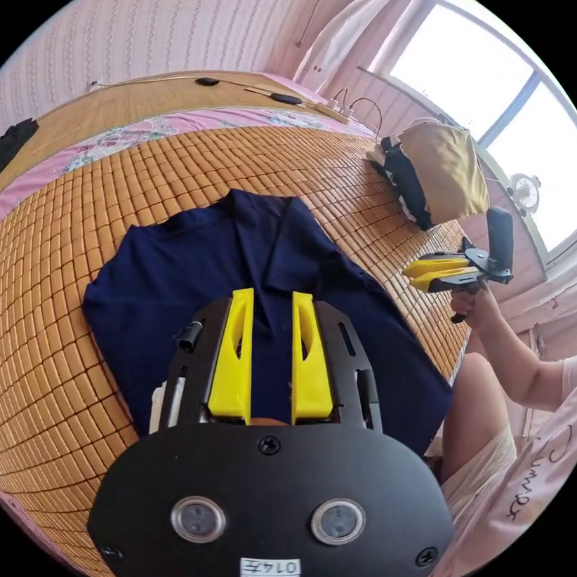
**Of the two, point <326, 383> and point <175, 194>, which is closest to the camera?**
Pretty sure it's point <326, 383>.

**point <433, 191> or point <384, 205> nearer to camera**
point <433, 191>

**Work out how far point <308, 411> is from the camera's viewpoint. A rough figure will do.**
It's about 6 cm away.

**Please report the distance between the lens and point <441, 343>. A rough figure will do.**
Its depth is about 38 cm.

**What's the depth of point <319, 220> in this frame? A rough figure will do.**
Depth: 39 cm.

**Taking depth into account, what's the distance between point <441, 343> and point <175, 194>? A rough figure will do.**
Roughly 65 cm.

